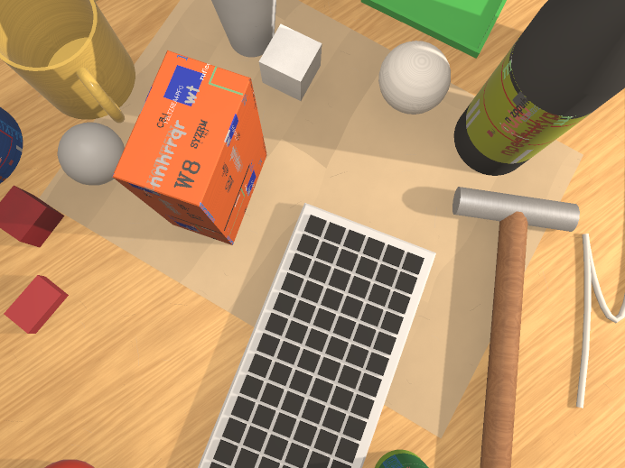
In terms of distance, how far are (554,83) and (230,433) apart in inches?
14.46

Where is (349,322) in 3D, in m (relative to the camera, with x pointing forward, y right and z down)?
(0.479, 0.032, 0.078)

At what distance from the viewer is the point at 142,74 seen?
21.00 inches

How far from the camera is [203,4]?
54.8cm

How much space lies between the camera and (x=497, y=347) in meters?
0.472

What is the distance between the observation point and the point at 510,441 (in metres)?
0.458

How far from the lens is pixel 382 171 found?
52.0cm

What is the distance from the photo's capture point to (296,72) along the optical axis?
0.490m

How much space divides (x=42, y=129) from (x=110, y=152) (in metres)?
0.102

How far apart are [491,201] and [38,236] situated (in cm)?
41.1

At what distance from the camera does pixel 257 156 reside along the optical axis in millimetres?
477

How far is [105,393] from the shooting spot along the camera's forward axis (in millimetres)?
482

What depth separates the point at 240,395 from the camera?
0.469 meters

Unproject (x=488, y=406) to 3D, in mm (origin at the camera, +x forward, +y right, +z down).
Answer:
(468, 152, 149)

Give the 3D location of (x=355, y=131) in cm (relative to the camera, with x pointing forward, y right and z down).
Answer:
(52.7, 4.2, -10.1)
